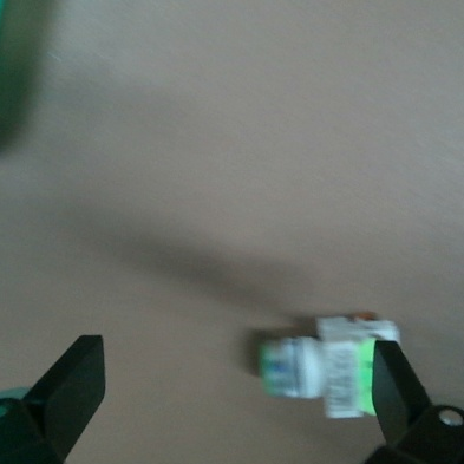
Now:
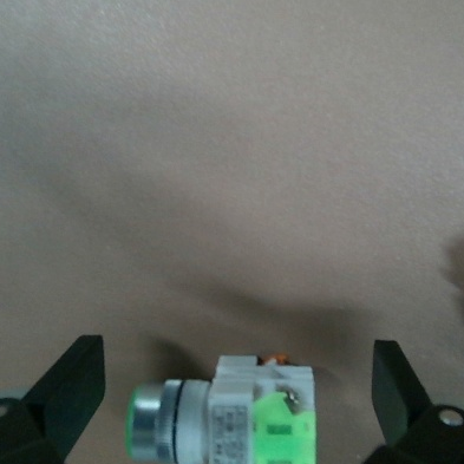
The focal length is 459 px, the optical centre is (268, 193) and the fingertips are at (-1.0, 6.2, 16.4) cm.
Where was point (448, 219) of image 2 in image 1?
out of view
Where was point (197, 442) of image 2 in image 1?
[315, 379]
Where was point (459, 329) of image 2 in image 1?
out of view
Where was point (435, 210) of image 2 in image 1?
out of view
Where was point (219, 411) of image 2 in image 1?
[331, 354]
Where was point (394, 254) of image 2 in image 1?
[444, 232]
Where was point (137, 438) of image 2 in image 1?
[270, 380]
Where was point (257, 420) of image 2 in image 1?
[359, 359]
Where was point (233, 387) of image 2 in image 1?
[336, 338]
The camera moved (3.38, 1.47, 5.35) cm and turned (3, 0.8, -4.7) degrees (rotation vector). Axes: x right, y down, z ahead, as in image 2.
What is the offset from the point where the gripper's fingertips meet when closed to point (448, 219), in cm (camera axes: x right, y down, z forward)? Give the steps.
Match in image 1: out of view, so can't triangulate
Depth by eye ≈ 16.5 cm
Right of the camera = (x - centre x) × depth / focal length = (448 - 268) × 16.5 / 459 = 6.5 cm
Down from the camera = (y - centre y) × depth / focal length = (219 - 193) × 16.5 / 459 = 0.9 cm
Offset = (right, down, depth) - fingertips = (6.5, 0.9, 16.5) - (-1.0, 6.2, 16.4) = (7.5, -5.3, 0.1) cm
Between the fingers? no
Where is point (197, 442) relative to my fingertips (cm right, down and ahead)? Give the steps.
Match in image 1: (315, 379)
Lens distortion: small
Corrected for the turn = (315, 379) rotated by (-3, -0.8, 4.7) degrees = (293, 410)
Shift in x = 293 - 197 = 96 px
Pixels from centre = 293 - 268 = 25 px
Depth = (focal length × move right - pixels from centre × move ahead) / shift = (459 × 3.38 - 25 × 5.35) / 96 = (1551.42 - 133.75) / 96 = 1417.67 / 96 = 14.8 cm
Right of the camera = (x - centre x) × depth / focal length = (197 - 268) × 14.8 / 459 = -2.3 cm
Down from the camera = (y - centre y) × depth / focal length = (442 - 193) × 14.8 / 459 = 8.0 cm
Offset = (right, down, depth) - fingertips = (-2.3, 8.0, 14.8) - (-1.0, 6.2, 16.4) = (-1.3, 1.8, -1.6) cm
Between the fingers? maybe
